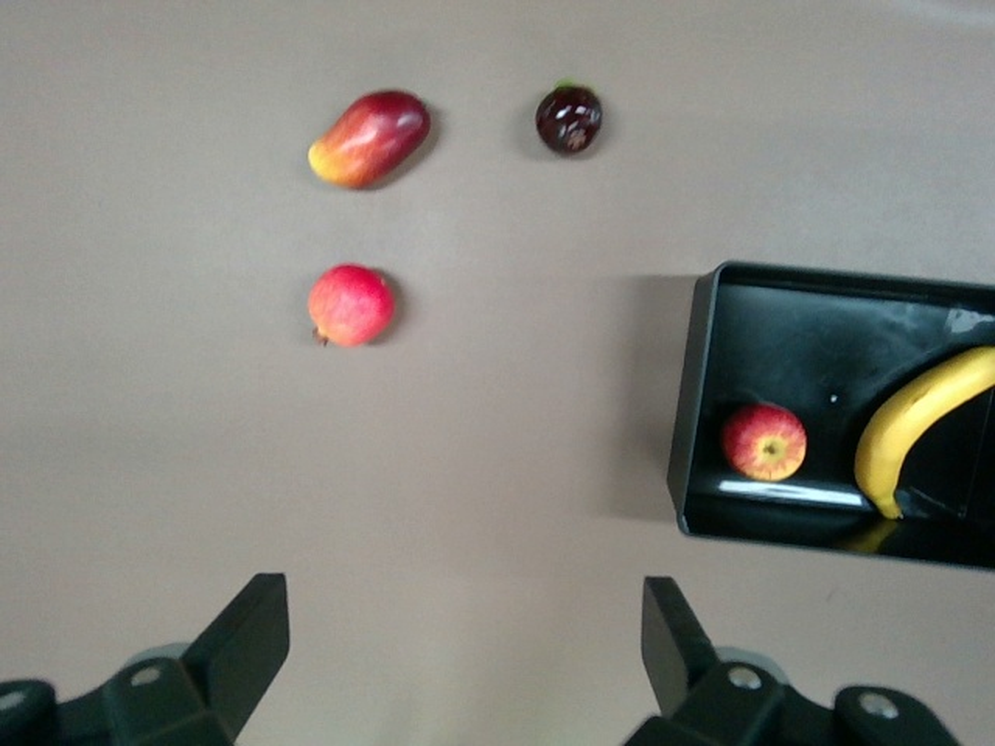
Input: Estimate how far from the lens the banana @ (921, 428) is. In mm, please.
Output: 562 mm
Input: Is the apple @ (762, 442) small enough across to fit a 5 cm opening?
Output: no
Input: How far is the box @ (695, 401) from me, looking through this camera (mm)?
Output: 527 mm
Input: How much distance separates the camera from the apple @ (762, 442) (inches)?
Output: 21.5 in
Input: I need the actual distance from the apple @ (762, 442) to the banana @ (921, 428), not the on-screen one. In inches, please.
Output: 6.2 in
